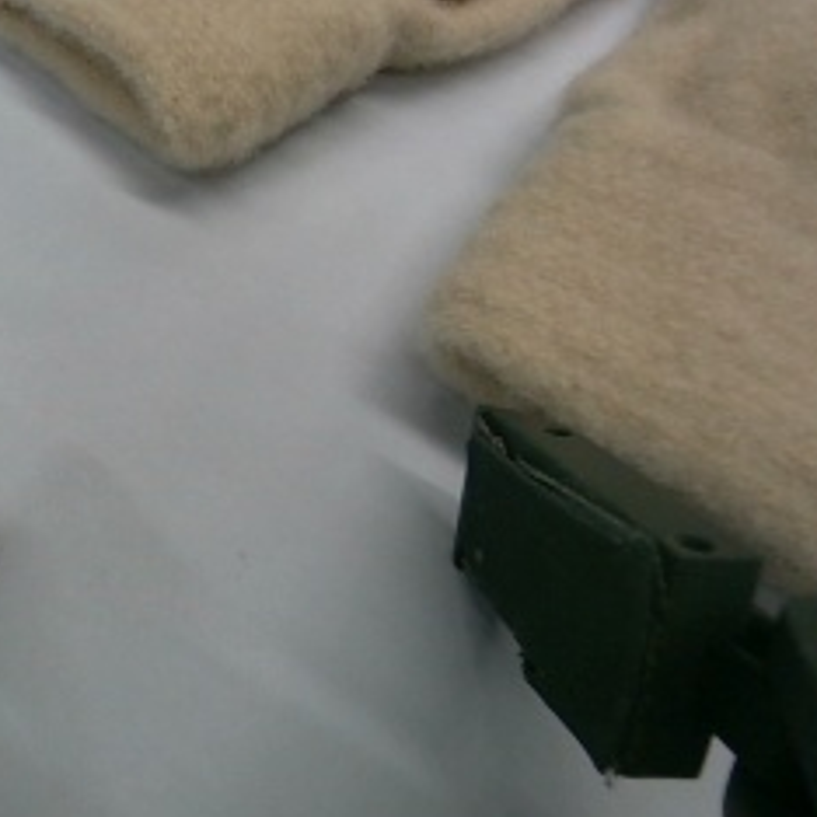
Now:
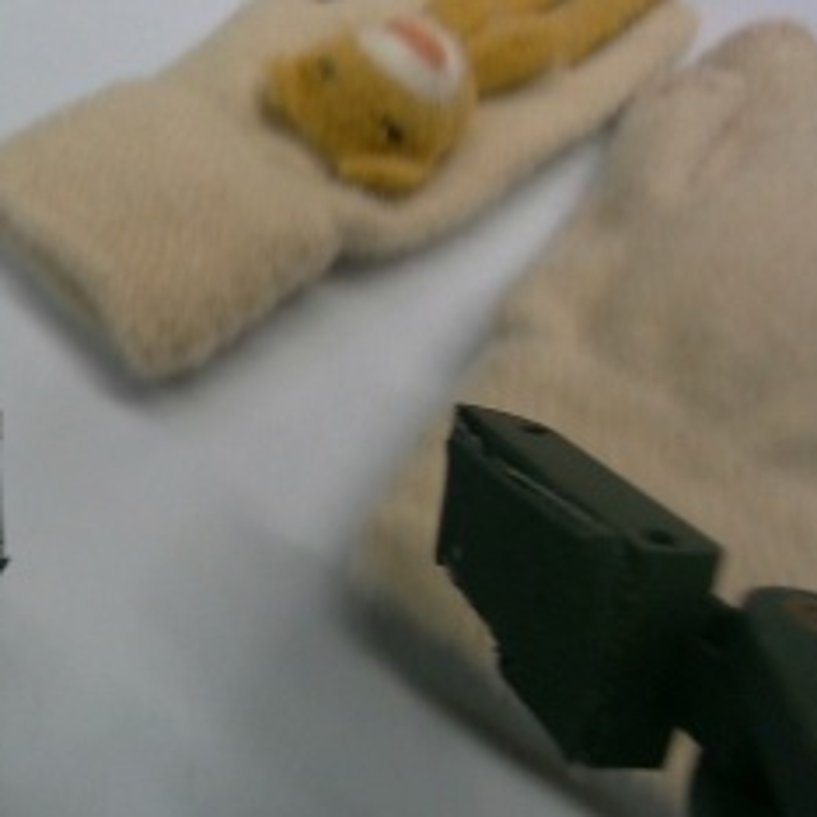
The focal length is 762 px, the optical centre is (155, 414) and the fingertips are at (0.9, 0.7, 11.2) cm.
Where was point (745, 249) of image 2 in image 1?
out of view
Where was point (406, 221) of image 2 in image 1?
[463, 23]
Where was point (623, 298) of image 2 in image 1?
[715, 63]
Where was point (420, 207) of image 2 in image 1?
[477, 11]
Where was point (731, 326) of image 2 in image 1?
out of view
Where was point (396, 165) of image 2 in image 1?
out of view
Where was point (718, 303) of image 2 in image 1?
out of view
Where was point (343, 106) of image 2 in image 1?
out of view
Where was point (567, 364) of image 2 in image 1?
[656, 127]
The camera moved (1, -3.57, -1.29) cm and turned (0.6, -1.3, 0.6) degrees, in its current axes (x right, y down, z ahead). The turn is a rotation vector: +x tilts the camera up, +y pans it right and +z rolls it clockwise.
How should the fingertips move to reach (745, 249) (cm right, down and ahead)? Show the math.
Same point in image 1: out of view, so can't triangulate
Estimated depth ≈ 13.0 cm
Right of the camera ≈ 10.2 cm
Down from the camera ≈ -2.9 cm
From the fingertips = (right, down, depth) − fingertips = (10.2, -2.9, 13.0) − (0.9, 0.7, 11.2) = (9.3, -3.6, 1.8) cm
If I closed now, would that point be between the fingertips? no
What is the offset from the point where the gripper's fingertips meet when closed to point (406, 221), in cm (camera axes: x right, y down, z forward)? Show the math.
Same point in image 1: (463, 23)
Lens distortion: small
Without the rotation = (463, 23) rotated by (-0.6, 1.3, -0.6) degrees = (477, 26)
Disparity in y = 26 − 221 = -195 px
Pixels from centre = 26 − 414 = -388 px
Depth = (focal length × move down − pixels from centre × move ahead) / disparity = (762 × (-3.57) − (-388) × (-1.29)) / (-195) = (-2720.34 − 500.52) / (-195) = -3220.86 / (-195) = 16.5 cm
Right of the camera = (x − centre x) × depth / focal length = (406 − 155) × 16.5 / 762 = 5.4 cm
Down from the camera = (y − centre y) × depth / focal length = (221 − 414) × 16.5 / 762 = -4.2 cm
From the fingertips = (right, down, depth) − fingertips = (5.4, -4.2, 16.5) − (0.9, 0.7, 11.2) = (4.5, -4.9, 5.3) cm
If I closed now, would that point be between the fingertips? no
